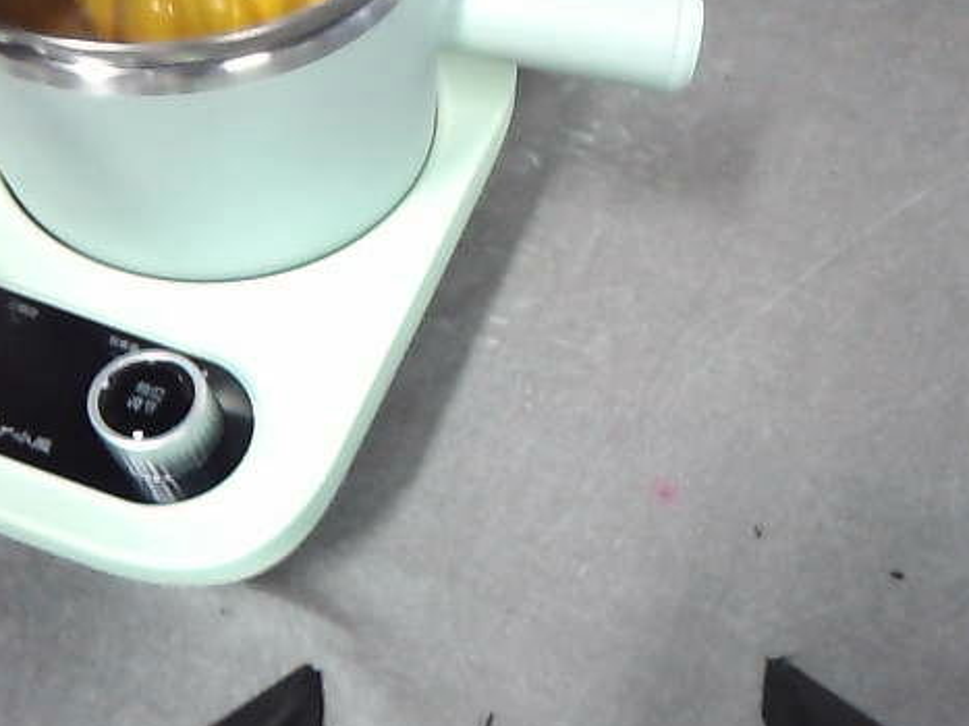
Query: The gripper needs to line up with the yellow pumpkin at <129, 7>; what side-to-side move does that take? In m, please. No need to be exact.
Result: 0.13 m to the left
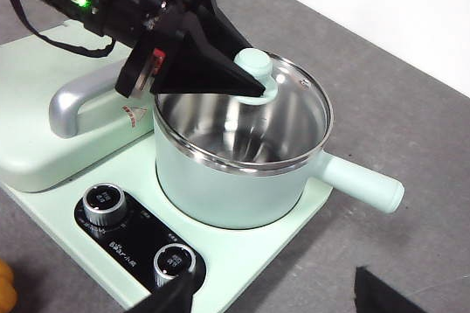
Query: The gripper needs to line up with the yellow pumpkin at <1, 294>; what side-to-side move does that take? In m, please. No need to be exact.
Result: 0.21 m to the left
